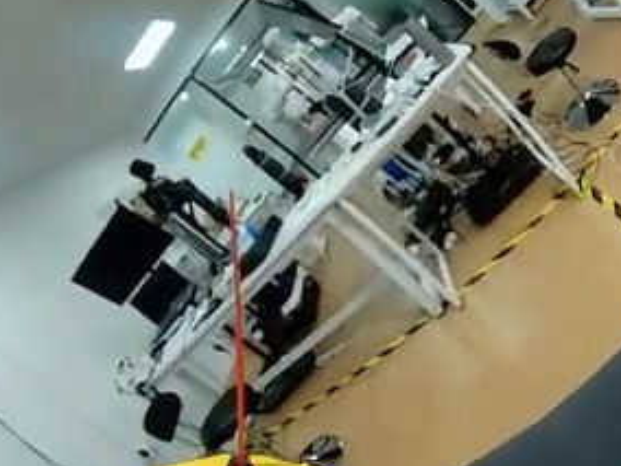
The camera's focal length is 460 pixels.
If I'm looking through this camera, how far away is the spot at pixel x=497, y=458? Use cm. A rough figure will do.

34

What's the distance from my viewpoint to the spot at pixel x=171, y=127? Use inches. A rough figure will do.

199

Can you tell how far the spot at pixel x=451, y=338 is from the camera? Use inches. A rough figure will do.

72

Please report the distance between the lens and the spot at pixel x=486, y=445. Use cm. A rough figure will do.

126

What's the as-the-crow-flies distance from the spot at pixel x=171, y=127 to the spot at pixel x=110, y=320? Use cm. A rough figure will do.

256

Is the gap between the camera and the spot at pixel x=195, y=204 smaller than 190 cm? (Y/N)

N

